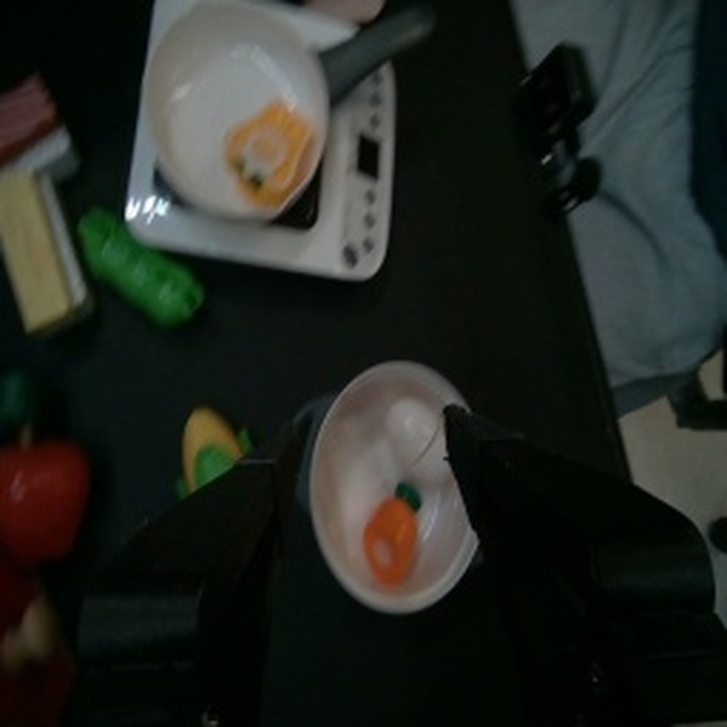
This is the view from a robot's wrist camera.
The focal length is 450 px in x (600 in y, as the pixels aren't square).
1. nearer the camera? point x=680, y=237 or the carrot near x=396, y=540
The carrot near x=396, y=540
2. how far the carrot near x=396, y=540 from point x=680, y=237
Answer in millimetres.
422 millimeters
3. Depth reading at point x=129, y=421? Answer in millimetres.
300 millimeters
4. Now find how far point x=535, y=214 is from point x=140, y=407. Answer in millimetres.
338 millimeters
5. What is the depth value of point x=509, y=682? Answer in millimetres.
335 millimeters
6. i need the depth for point x=356, y=614
Answer in millimetres.
318 millimeters
7. What's the distance to point x=620, y=140 from the camera position? Answer in millimetres.
480 millimeters
8. From this vantage point, how far off is point x=140, y=407? Answer in millimetres.
302 millimeters
